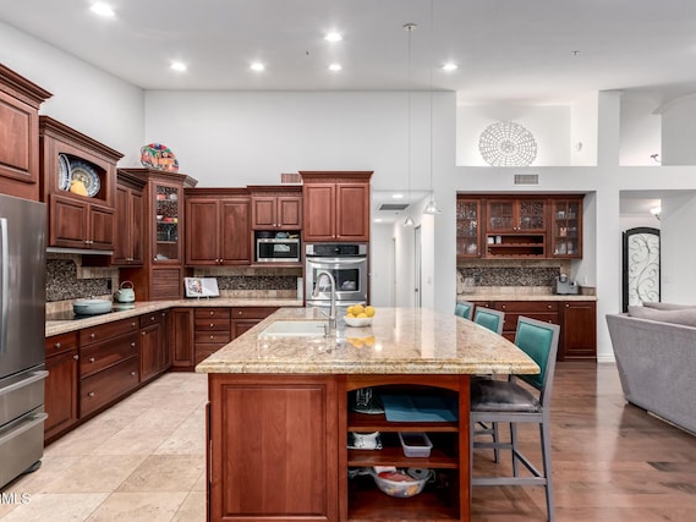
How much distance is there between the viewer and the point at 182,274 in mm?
4902

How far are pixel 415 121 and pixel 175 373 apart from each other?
4422 mm

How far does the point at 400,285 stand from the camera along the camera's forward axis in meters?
8.95

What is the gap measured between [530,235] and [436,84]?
249cm

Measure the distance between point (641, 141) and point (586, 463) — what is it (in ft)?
23.0

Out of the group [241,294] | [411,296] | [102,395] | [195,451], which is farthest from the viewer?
[411,296]

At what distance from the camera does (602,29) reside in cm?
391

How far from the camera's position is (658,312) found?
3.31 meters

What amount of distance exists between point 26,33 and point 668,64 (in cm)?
674

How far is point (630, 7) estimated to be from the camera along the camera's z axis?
3.57 m

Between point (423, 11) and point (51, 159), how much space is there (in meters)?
3.35

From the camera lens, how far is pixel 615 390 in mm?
4141

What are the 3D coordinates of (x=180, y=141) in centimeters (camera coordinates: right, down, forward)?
(-223, -159, 518)

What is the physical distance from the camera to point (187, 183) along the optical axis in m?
4.96

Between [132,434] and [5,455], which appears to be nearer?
[5,455]

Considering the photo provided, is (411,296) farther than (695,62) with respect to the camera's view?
Yes

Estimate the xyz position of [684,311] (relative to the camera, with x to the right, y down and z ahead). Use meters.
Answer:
(2.53, 0.38, 3.07)

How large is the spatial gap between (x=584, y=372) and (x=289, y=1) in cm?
512

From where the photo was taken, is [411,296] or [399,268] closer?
[411,296]

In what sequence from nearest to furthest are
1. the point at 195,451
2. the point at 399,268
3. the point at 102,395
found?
the point at 195,451, the point at 102,395, the point at 399,268

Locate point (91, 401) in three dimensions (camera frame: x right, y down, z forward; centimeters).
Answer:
(-210, 115, 315)

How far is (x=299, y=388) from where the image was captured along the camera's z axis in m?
1.69

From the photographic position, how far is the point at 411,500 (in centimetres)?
182
